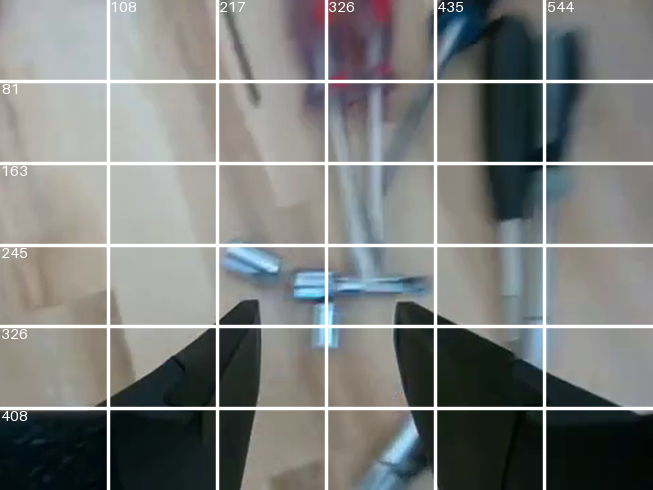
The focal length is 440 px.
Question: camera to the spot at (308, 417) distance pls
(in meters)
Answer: The camera is 0.233 m from the spot at (308, 417).

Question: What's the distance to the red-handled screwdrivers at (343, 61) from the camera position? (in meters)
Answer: Close to 0.254 m.

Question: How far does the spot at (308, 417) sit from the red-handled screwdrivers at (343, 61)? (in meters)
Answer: Best guess: 0.199 m.

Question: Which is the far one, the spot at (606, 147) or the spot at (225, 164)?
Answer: That's the spot at (606, 147).

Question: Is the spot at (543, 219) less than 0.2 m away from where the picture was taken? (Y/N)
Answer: N.

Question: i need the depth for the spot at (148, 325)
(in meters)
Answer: 0.224 m.

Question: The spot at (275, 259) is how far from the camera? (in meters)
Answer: About 0.232 m from the camera.

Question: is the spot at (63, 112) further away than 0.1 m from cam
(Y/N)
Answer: Y.

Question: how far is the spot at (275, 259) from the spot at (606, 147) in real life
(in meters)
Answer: 0.225 m or so.

